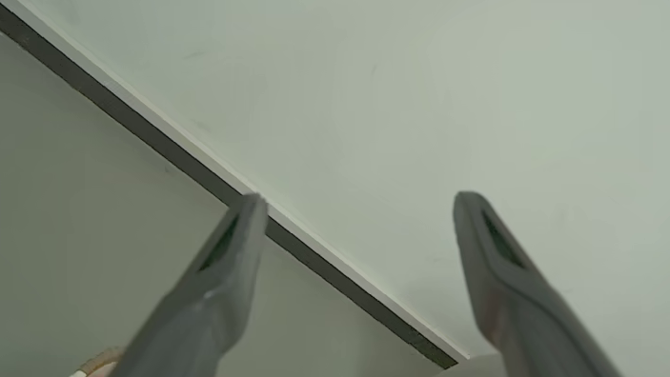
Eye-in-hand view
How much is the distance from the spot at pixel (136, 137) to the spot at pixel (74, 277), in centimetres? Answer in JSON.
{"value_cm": 28}
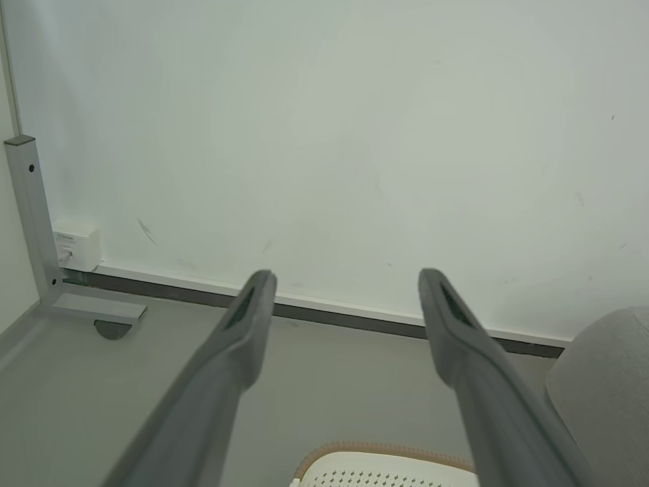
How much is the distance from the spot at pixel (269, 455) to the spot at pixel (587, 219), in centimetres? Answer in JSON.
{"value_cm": 79}
